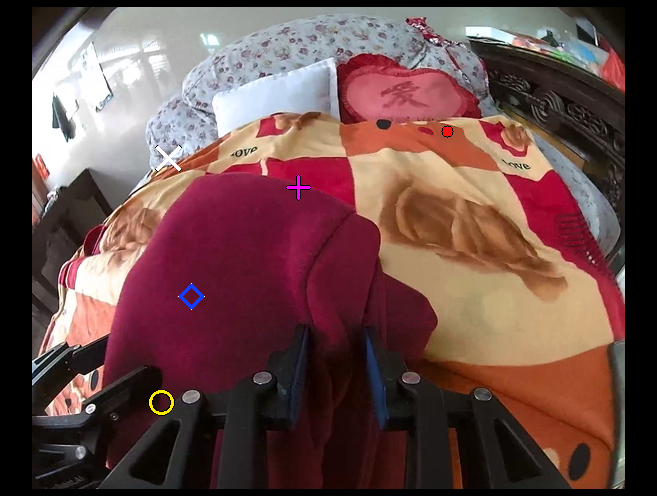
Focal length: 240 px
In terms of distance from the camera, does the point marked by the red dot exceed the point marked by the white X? No.
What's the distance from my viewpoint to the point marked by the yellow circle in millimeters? Around 85 mm.
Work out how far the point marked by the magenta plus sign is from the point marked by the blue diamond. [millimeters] Around 89 mm.
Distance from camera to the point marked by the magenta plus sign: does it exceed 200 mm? No.
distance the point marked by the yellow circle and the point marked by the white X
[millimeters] Around 984 mm.
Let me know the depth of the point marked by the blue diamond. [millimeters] Around 113 mm.
